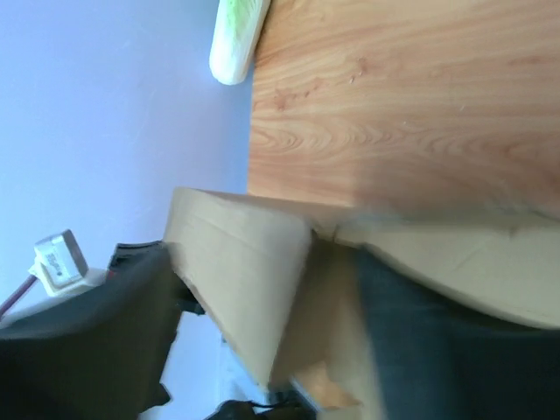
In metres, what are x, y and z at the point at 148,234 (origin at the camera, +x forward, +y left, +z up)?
(0.694, 0.247, -0.045)

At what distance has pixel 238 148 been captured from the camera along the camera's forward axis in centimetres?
75.3

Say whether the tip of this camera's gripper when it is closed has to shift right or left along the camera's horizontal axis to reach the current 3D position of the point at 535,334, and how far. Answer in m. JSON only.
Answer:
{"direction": "right", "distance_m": 0.042}

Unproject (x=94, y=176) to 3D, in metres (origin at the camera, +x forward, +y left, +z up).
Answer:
(0.628, 0.319, 0.058)

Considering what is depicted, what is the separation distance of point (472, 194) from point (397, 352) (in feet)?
0.945

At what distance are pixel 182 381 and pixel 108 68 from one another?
2.098 ft

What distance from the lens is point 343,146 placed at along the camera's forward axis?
478mm

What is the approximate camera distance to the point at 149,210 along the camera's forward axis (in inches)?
27.01

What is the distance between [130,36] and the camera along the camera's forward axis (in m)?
0.614

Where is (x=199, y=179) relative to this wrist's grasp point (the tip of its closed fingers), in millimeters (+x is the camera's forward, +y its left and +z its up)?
(576, 144, 76)

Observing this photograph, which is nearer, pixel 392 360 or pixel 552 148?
pixel 392 360

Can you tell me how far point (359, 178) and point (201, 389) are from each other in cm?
63.5

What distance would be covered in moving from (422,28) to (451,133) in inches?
4.41

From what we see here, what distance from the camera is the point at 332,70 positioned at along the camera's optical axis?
0.491 metres

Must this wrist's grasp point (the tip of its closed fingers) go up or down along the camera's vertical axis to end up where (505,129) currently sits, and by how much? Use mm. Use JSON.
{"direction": "up", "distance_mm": 82}

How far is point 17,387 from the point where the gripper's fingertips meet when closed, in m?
0.100

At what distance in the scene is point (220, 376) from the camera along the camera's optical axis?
2.773 ft

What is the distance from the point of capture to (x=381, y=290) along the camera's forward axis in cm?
9.9

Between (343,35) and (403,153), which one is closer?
(403,153)

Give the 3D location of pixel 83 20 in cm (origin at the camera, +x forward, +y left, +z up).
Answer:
(57.5, 31.2, 30.0)

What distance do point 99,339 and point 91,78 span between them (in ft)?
2.093

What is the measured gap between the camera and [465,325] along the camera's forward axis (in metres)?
0.068

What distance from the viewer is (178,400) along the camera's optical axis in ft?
2.626

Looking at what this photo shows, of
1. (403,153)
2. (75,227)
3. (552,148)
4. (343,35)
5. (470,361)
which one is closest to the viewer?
(470,361)

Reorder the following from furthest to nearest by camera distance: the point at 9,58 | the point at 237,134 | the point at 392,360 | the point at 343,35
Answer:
the point at 237,134 > the point at 9,58 > the point at 343,35 > the point at 392,360

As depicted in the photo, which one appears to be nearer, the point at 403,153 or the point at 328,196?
the point at 403,153

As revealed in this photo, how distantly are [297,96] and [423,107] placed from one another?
230 millimetres
